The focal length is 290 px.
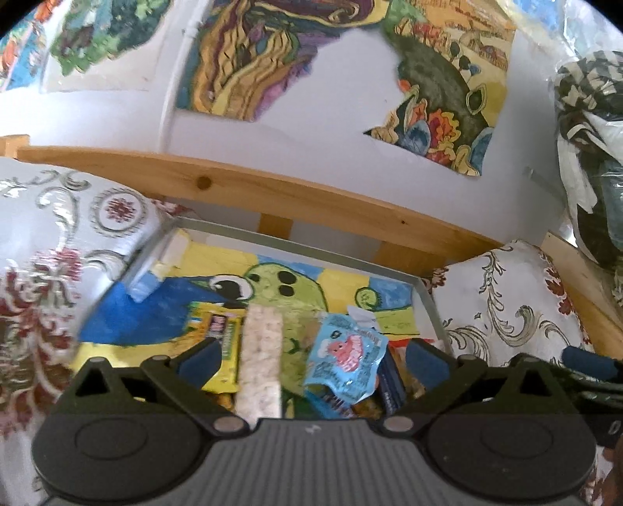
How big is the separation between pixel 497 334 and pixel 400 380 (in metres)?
0.150

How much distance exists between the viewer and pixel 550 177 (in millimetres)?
468

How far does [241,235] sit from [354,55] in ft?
1.047

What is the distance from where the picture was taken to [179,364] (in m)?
0.095

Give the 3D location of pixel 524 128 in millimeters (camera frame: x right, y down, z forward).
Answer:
(423, -286, 413)

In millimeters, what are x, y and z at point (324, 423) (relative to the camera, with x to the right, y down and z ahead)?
(2, 35, 60)

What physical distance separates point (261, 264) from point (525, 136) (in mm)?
566

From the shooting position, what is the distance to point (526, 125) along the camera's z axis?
1.343 feet

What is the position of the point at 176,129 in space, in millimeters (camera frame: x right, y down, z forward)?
(-208, -212, 361)

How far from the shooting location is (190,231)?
0.351 metres

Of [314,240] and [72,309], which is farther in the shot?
[314,240]

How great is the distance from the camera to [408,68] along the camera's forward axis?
356 mm

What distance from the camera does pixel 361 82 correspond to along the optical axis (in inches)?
14.40

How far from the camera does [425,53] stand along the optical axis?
34.2 cm

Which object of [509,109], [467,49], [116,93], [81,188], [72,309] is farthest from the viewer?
[509,109]

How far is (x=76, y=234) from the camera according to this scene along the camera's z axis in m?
0.209

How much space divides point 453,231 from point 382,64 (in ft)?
0.945

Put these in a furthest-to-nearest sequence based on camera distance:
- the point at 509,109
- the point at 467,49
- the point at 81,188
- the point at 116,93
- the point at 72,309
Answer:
the point at 509,109 → the point at 467,49 → the point at 116,93 → the point at 81,188 → the point at 72,309

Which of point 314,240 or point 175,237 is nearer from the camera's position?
point 175,237

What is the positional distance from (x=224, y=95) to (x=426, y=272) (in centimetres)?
41.9

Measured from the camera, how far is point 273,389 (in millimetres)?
206

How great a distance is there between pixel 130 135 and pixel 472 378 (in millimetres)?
497
